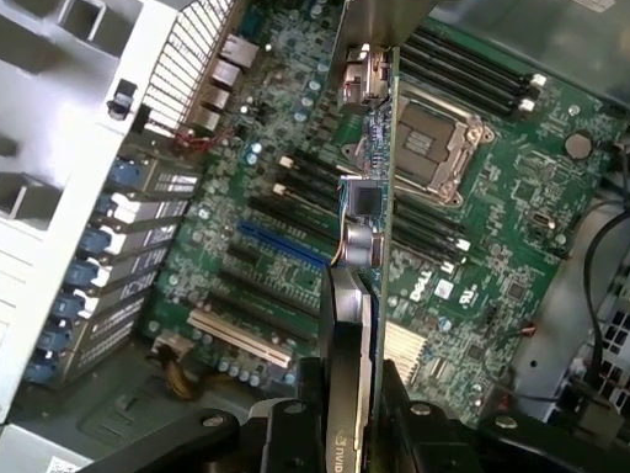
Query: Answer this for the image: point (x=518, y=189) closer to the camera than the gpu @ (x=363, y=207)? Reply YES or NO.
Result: NO
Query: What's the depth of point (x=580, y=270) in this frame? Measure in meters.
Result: Close to 0.391 m.
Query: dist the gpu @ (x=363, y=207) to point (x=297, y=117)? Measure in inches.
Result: The distance is about 9.2 in.
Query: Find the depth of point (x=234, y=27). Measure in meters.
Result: Point (x=234, y=27) sits about 0.354 m away.
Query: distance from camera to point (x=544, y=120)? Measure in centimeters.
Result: Around 37.3 cm.
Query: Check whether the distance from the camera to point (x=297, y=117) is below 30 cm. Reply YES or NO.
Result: NO
